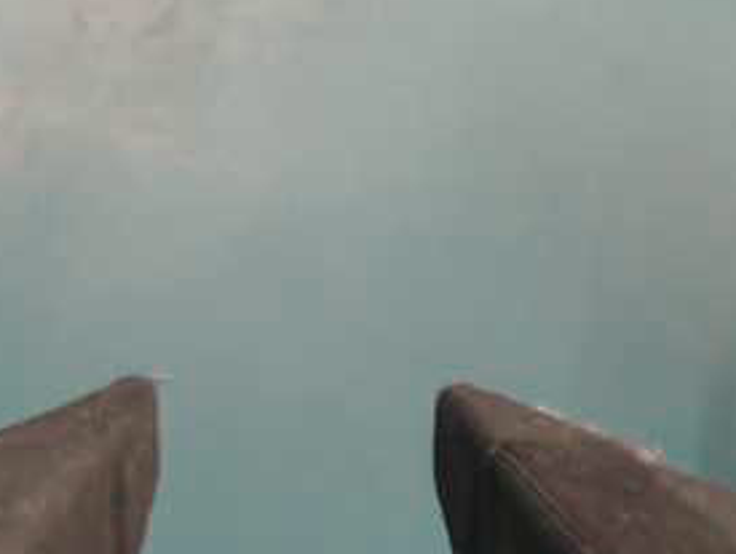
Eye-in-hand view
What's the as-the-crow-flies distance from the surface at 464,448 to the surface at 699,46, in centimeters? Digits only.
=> 22.1
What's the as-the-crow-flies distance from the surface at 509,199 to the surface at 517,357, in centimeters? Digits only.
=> 3.3
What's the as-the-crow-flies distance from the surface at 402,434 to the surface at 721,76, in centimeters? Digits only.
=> 10.2
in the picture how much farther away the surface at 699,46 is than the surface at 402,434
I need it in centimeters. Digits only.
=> 4.9
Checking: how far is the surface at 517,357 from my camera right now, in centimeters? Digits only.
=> 30.1
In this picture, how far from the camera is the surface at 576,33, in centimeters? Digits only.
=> 33.8
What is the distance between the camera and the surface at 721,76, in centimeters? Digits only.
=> 33.8
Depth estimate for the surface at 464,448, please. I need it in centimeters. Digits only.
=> 13.5
